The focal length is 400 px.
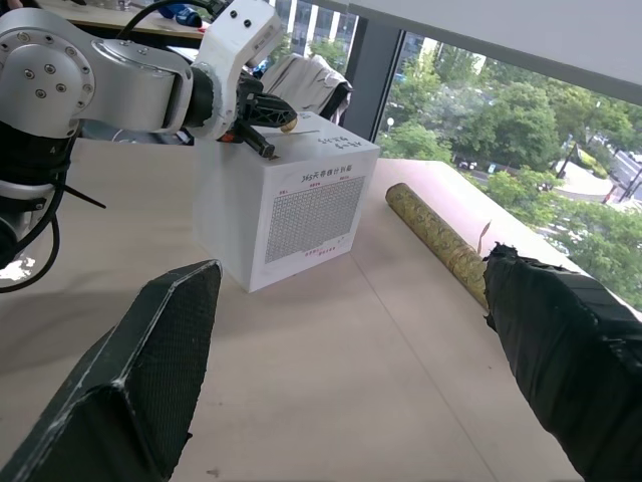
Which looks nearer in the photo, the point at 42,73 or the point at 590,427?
the point at 590,427

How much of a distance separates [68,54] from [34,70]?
2.1 centimetres

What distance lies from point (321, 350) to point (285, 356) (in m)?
0.035

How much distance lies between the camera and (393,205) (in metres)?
0.604

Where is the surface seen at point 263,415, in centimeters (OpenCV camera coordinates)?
(-4.0, 13.2, 29.9)

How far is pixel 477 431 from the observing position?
0.326 m

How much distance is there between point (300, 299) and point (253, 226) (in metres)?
0.095

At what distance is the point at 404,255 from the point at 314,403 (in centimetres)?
25.9

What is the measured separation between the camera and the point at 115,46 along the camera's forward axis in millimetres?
256

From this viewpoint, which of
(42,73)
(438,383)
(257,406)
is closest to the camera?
(42,73)

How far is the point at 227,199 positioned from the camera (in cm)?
39.0

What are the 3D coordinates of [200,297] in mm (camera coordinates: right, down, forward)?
(-26, 12, 88)

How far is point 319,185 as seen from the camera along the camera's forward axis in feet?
1.321

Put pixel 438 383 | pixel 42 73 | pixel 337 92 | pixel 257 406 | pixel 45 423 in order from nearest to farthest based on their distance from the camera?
pixel 45 423
pixel 42 73
pixel 257 406
pixel 438 383
pixel 337 92

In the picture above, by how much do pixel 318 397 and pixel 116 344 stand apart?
0.285 m

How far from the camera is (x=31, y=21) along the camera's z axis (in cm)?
22.0

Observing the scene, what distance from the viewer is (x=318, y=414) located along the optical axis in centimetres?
31.0

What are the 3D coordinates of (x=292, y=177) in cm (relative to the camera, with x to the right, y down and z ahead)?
(-2.2, -6.0, 37.0)

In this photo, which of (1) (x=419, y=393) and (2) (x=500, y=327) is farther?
(1) (x=419, y=393)

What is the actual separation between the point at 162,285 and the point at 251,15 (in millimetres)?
291

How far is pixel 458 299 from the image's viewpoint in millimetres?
464

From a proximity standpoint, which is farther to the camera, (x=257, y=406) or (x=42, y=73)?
(x=257, y=406)

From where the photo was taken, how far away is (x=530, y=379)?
0.081m
